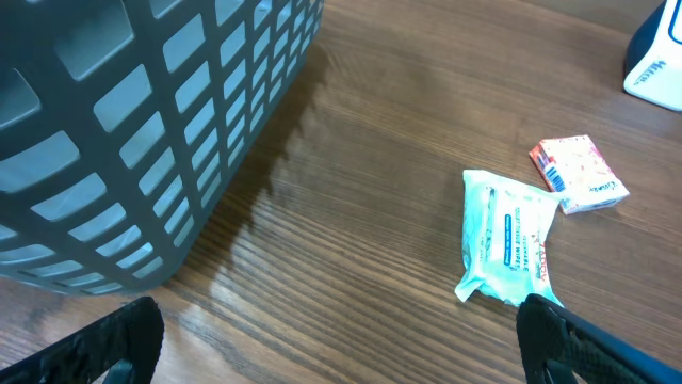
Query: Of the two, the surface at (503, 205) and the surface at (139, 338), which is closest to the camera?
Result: surface at (139, 338)
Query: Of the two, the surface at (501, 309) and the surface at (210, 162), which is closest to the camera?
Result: surface at (210, 162)
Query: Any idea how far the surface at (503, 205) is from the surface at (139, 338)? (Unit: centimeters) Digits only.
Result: 26.9
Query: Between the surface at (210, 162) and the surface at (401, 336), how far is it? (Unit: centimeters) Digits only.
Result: 17.8
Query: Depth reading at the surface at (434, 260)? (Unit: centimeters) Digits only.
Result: 28.4
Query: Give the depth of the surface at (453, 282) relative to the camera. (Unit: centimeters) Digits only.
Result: 27.6
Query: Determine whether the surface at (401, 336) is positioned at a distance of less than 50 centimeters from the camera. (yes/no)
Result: yes
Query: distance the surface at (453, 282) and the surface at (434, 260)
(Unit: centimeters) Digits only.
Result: 2.2
